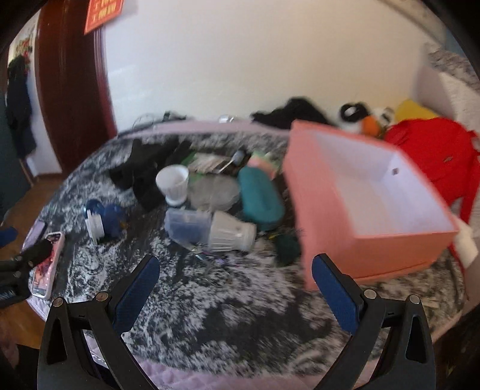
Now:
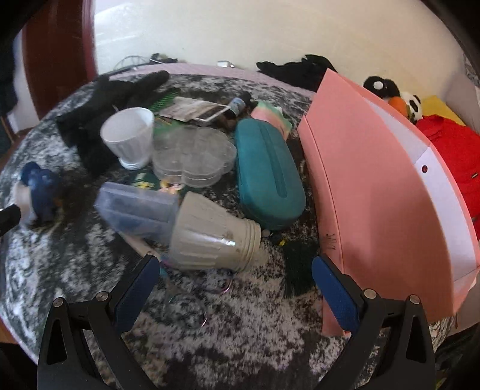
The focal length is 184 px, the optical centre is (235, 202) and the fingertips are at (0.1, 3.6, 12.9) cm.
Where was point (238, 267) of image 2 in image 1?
[246, 247]
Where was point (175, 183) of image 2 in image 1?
[206, 210]
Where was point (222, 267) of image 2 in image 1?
[237, 248]
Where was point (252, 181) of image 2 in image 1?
[250, 203]
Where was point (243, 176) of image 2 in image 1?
[244, 202]
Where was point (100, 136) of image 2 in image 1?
[156, 184]
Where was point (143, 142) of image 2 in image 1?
[184, 187]
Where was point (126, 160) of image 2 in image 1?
[171, 199]
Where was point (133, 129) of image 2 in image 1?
[177, 179]
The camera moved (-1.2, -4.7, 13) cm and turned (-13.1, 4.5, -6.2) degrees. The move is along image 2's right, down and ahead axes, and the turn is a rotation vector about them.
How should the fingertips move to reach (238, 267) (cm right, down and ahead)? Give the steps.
In image 1: (246, 247)
Lens distortion: small
Without the rotation = (246, 247) rotated by (13.1, -4.5, 6.2) degrees = (229, 204)
Shift in y = 204 − 267 = -63 px
Pixels from centre = 204 − 202 = 2 px
Depth = (focal length × move down − pixels from centre × move ahead) / shift = (184 × (-4.7) − 2 × 13) / (-63) = (-864.8 − 26) / (-63) = -890.8 / (-63) = 14.1 cm
Right of the camera ≈ 0.2 cm
Down from the camera ≈ 5.2 cm
Offset = (right, down, depth) − fingertips = (0.2, 5.2, 14.1) − (0.1, 3.6, 12.9) = (0.1, 1.6, 1.2) cm
Is that point where the fingertips would close? maybe
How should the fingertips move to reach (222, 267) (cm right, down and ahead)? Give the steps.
In image 1: (237, 248)
Lens distortion: small
Without the rotation = (237, 248) rotated by (13.1, -4.5, 6.2) degrees = (220, 204)
Shift in y = 204 − 267 = -63 px
Pixels from centre = 204 − 202 = 2 px
Depth = (focal length × move down − pixels from centre × move ahead) / shift = (184 × (-4.7) − 2 × 13) / (-63) = (-864.8 − 26) / (-63) = -890.8 / (-63) = 14.1 cm
Right of the camera ≈ -1.0 cm
Down from the camera ≈ 5.2 cm
Offset = (right, down, depth) − fingertips = (-1.0, 5.2, 14.1) − (0.1, 3.6, 12.9) = (-1.1, 1.6, 1.2) cm
Is that point where the fingertips would close? maybe
